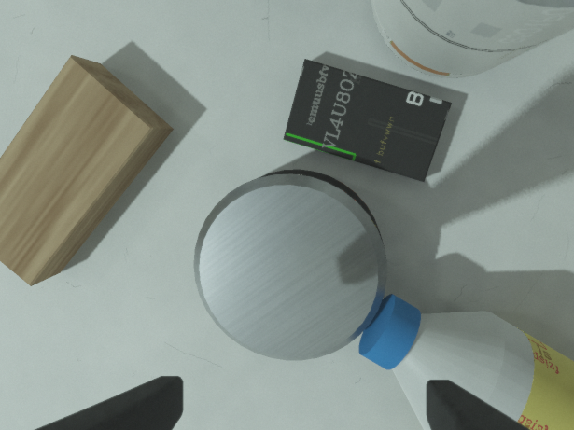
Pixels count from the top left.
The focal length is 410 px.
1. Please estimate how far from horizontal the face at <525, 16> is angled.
90°
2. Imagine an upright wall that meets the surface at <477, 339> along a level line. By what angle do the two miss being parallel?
27°
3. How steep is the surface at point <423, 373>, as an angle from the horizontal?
32°
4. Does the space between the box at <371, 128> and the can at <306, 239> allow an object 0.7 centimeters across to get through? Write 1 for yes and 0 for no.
1
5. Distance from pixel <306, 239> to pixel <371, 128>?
5.8 centimeters
